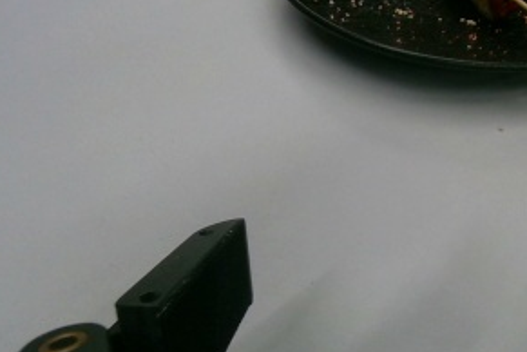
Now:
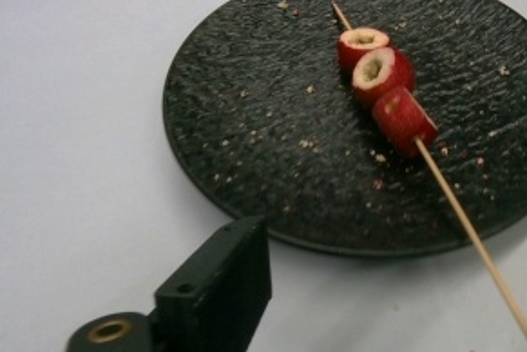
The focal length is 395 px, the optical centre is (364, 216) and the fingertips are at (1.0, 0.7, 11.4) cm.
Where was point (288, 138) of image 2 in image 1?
[384, 8]
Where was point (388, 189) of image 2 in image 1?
[483, 41]
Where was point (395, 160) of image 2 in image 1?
[484, 25]
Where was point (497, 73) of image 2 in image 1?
out of view
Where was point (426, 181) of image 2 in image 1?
[515, 38]
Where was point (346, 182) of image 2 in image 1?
[442, 35]
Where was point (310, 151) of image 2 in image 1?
[405, 17]
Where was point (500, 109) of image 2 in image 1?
out of view
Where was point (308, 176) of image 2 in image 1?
[407, 30]
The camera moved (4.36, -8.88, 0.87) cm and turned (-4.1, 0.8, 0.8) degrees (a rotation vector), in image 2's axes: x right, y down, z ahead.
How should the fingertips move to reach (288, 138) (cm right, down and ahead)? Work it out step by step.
Match in image 1: (384, 8)
Lens distortion: small
With the camera's turn undone = (384, 8) rotated by (4.1, -0.8, -0.8) degrees = (376, -30)
Parallax in y = -30 − 138 = -168 px
Pixels from centre = -30 − 216 = -246 px
Depth = (focal length × move down − pixels from centre × move ahead) ÷ parallax = (395 × (-8.88) − (-246) × 0.87) ÷ (-168) = (-3507.6 − (-214.02)) ÷ (-168) = -3293.58 ÷ (-168) = 19.6 cm
Right of the camera = (x − centre x) × depth ÷ focal length = (288 − 364) × 19.6 ÷ 395 = -3.8 cm
Down from the camera = (y − centre y) × depth ÷ focal length = (138 − 216) × 19.6 ÷ 395 = -3.9 cm
Offset = (right, down, depth) − fingertips = (-3.8, -3.9, 19.6) − (1.0, 0.7, 11.4) = (-4.8, -4.6, 8.2) cm
Between the fingers? no
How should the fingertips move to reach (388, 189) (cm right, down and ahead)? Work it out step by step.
Match in image 1: (483, 41)
Lens distortion: small
With the camera's turn undone = (483, 41) rotated by (4.1, -0.8, -0.8) degrees = (478, 5)
Parallax in y = 5 − 189 = -184 px
Pixels from centre = 5 − 216 = -211 px
Depth = (focal length × move down − pixels from centre × move ahead) ÷ parallax = (395 × (-8.88) − (-211) × 0.87) ÷ (-184) = (-3507.6 − (-183.57)) ÷ (-184) = -3324.03 ÷ (-184) = 18.1 cm
Right of the camera = (x − centre x) × depth ÷ focal length = (388 − 364) × 18.1 ÷ 395 = 1.1 cm
Down from the camera = (y − centre y) × depth ÷ focal length = (189 − 216) × 18.1 ÷ 395 = -1.2 cm
Offset = (right, down, depth) − fingertips = (1.1, -1.2, 18.1) − (1.0, 0.7, 11.4) = (0.1, -1.9, 6.7) cm
Between the fingers? no
